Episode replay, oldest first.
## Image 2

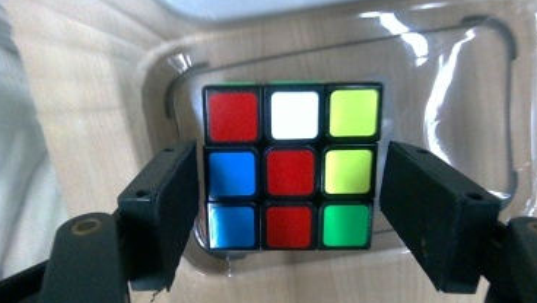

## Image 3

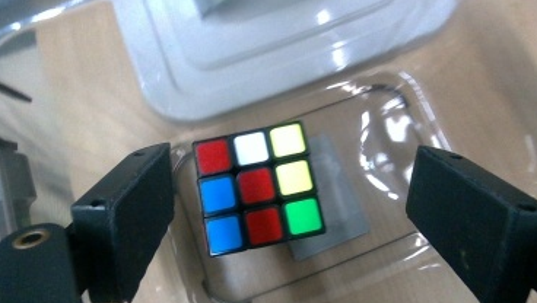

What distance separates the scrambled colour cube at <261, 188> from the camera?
0.150 meters

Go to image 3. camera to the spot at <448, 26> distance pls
0.236 meters

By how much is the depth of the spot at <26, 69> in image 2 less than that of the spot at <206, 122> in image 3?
0.069 meters

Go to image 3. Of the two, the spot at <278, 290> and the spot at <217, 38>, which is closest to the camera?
The spot at <278, 290>

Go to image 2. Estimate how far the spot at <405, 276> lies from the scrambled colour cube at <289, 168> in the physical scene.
0.136 meters

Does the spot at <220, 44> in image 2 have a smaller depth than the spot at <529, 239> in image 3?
No

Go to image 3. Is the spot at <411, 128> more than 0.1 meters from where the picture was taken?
Yes

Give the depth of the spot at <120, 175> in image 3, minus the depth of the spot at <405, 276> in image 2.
-0.104 meters

